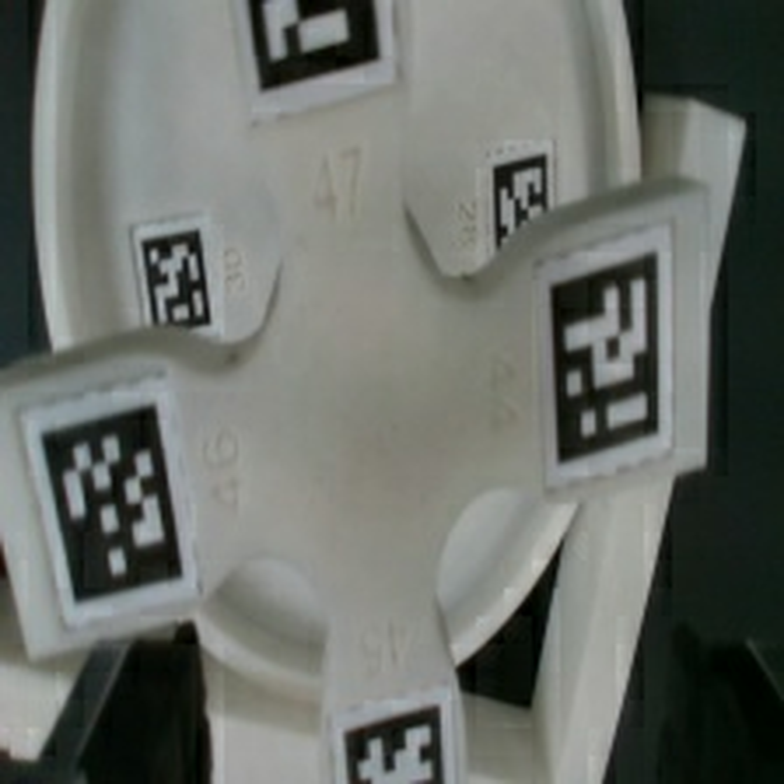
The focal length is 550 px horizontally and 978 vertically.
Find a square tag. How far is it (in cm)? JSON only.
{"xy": [607, 313], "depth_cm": 9.9}
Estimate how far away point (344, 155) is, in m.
0.090
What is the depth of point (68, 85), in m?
0.173
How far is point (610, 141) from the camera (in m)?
0.195
